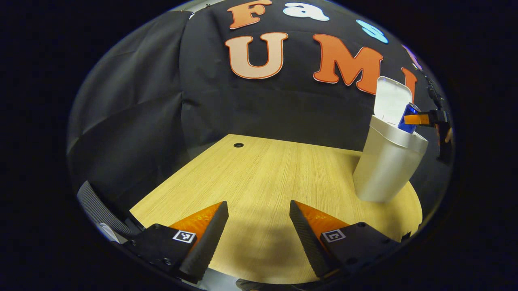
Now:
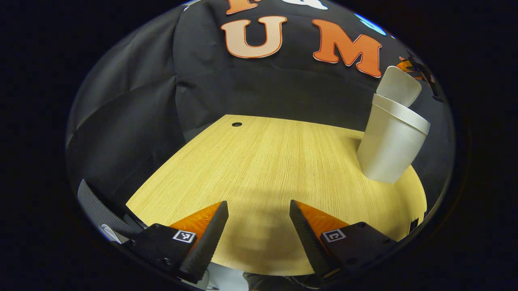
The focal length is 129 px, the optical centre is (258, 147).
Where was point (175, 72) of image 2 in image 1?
[181, 88]
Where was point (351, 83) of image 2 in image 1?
[351, 103]
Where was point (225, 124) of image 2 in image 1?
[227, 144]
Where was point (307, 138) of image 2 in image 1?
[305, 161]
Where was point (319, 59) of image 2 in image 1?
[319, 80]
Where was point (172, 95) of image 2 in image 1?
[177, 112]
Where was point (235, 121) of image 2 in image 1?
[237, 141]
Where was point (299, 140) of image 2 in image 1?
[297, 163]
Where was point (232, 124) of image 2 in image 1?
[234, 145]
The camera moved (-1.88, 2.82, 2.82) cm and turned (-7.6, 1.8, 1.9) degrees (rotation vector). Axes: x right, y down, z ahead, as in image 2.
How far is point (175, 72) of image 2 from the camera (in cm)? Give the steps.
Match in image 1: (181, 88)
Lens distortion: too large to triangulate
Depth by eye: about 47.4 cm
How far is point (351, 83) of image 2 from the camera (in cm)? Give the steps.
Match in image 1: (351, 103)
Lens distortion: too large to triangulate
Depth by eye: about 40.8 cm
